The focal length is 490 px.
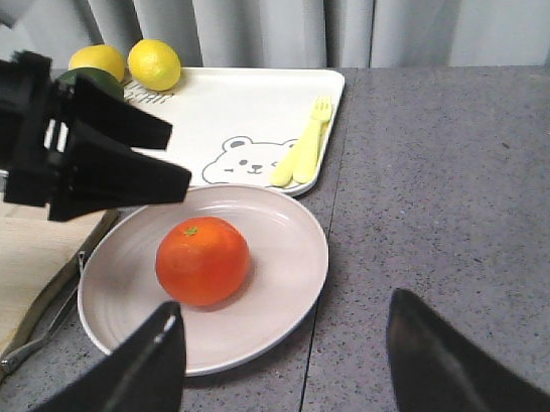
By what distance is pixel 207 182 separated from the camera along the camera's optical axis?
0.52m

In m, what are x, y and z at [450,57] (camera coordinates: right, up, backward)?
(0.247, 0.208, -0.695)

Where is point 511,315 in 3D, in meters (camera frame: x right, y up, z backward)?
(0.171, -0.079, -0.361)

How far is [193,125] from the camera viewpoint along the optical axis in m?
0.61

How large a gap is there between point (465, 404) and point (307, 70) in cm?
63.9

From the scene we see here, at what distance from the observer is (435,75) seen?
0.66 m

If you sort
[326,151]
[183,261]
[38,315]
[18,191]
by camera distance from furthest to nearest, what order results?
[326,151] > [38,315] > [183,261] > [18,191]

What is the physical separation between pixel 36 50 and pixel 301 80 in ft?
1.43

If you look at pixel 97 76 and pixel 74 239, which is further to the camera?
pixel 97 76

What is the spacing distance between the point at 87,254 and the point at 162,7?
0.43m

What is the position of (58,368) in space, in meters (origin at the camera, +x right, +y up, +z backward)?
(-0.157, -0.118, -0.368)

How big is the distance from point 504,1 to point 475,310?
443 millimetres

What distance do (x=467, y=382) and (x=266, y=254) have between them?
359mm

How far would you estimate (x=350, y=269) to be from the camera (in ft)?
1.35

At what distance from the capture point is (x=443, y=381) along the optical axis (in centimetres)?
8.0

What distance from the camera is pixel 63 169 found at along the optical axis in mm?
254

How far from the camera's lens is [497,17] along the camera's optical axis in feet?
2.09

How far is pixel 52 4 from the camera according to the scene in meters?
0.73

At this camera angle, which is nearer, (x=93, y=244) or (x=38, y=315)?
(x=38, y=315)

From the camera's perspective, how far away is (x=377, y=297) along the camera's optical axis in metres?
0.39

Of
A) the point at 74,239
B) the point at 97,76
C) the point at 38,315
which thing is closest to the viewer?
the point at 38,315

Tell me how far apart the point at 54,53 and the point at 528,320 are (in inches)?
29.48

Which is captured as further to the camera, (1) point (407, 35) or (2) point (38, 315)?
(1) point (407, 35)
